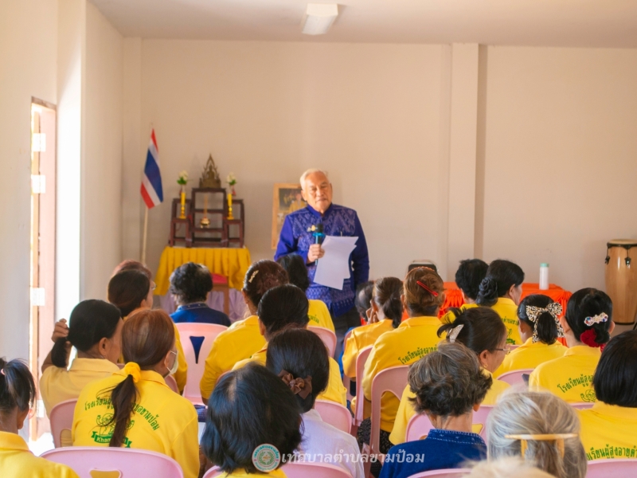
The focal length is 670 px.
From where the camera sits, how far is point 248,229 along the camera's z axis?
21.9ft

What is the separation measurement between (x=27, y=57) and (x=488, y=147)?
4.42 metres

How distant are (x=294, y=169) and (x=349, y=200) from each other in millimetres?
626

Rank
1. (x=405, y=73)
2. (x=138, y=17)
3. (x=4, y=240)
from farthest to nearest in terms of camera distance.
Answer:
(x=405, y=73) → (x=138, y=17) → (x=4, y=240)

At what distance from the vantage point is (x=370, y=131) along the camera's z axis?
21.8 ft

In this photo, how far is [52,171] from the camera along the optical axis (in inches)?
182

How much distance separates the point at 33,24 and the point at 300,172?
10.2 feet

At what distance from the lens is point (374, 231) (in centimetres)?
671

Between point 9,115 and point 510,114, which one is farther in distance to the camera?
point 510,114

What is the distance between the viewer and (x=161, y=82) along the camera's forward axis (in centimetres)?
652

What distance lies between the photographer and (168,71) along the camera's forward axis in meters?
6.53

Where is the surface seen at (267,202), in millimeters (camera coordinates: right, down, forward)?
(-508, -359, 6667)

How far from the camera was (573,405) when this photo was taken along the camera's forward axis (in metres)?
2.13

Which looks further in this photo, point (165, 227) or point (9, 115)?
point (165, 227)

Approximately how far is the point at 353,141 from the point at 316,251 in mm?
2720

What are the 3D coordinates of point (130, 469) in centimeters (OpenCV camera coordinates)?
(-47, 57, 168)

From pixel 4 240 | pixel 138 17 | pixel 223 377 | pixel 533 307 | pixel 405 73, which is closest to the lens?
pixel 223 377

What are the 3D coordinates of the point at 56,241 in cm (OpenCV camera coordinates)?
(-182, 2, 470)

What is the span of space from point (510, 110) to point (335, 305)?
3.43 meters

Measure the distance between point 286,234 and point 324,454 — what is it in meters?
2.77

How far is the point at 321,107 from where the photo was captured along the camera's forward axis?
6.63 meters

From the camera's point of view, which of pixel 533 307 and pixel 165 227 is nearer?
pixel 533 307

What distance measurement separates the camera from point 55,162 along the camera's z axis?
4674 millimetres
